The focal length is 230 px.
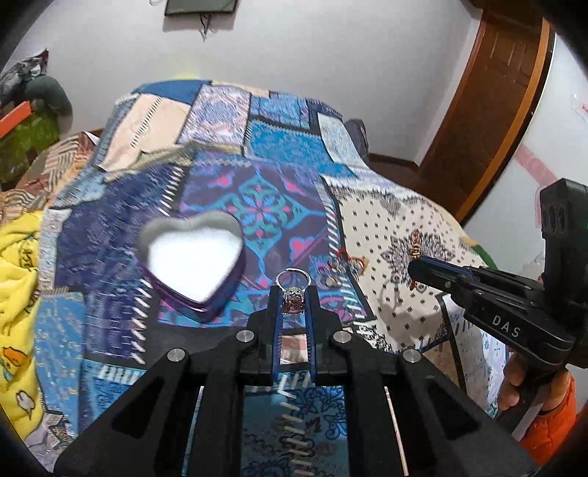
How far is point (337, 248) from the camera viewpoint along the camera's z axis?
0.264 meters

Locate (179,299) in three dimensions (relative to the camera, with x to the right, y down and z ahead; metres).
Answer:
(-0.085, 0.046, 0.145)

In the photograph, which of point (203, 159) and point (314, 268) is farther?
point (203, 159)

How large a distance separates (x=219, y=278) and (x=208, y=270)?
13 millimetres

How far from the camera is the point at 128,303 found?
14.9 centimetres

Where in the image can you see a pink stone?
(293, 298)

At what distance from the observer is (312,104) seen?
0.683 metres

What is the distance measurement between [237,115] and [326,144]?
0.267 meters

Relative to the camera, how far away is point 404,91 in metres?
1.354

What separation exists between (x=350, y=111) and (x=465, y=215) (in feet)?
3.509

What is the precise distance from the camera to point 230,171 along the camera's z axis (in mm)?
280

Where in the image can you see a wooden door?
(488, 106)

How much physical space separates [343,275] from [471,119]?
6.486 ft

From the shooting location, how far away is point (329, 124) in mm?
669

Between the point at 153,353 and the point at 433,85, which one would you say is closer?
the point at 153,353

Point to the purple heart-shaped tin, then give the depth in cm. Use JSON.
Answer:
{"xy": [194, 260], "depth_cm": 17.3}

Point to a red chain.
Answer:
(341,254)

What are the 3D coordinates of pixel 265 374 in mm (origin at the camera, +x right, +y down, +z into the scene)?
(-10, 47, 66)

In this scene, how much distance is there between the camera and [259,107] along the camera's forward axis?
0.588 m

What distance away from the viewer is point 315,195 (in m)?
0.297

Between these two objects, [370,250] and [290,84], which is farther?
[290,84]
